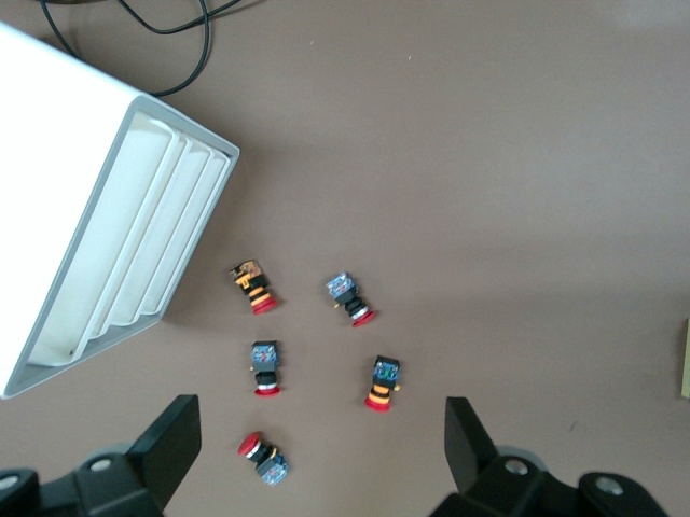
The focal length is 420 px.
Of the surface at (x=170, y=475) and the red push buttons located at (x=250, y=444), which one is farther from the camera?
The red push buttons located at (x=250, y=444)

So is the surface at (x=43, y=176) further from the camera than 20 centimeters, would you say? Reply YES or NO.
YES

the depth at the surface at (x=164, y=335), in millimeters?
~636 millimeters

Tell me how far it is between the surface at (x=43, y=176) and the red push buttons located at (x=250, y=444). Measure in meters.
~0.461 meters

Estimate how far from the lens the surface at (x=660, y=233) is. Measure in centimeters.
~60.3 centimeters

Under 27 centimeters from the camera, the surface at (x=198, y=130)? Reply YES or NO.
NO

